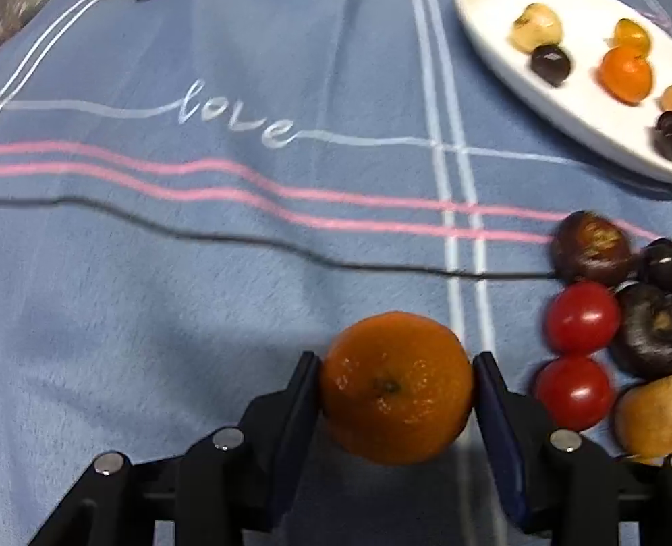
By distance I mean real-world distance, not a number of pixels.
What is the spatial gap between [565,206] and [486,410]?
0.468 ft

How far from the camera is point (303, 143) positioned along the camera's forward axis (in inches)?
7.82

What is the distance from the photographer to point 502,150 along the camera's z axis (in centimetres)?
20.4

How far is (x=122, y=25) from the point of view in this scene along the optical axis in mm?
245

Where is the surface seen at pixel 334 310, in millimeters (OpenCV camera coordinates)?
(-1, 15, 162)

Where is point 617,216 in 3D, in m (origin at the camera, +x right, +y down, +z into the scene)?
(0.155, -0.030, 0.189)

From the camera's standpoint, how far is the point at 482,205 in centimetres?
18.8

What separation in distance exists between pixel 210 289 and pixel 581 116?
0.640ft

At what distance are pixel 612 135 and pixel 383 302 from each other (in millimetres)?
147

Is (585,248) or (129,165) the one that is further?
(129,165)

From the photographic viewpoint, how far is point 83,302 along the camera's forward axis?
0.491 ft

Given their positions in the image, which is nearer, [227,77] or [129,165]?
[129,165]

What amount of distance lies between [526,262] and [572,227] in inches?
1.08

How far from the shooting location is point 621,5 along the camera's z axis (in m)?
0.265

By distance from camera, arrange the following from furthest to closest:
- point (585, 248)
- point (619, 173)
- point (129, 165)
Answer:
point (619, 173) > point (129, 165) > point (585, 248)

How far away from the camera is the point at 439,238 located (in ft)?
0.588

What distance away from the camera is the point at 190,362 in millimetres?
145

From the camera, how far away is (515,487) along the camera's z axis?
0.066m

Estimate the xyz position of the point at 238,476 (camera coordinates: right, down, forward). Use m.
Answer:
(-0.020, 0.040, 0.073)

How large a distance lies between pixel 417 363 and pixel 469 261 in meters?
0.085

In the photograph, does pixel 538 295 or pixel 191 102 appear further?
pixel 191 102

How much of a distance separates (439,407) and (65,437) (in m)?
0.138

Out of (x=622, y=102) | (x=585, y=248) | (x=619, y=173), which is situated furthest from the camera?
(x=622, y=102)
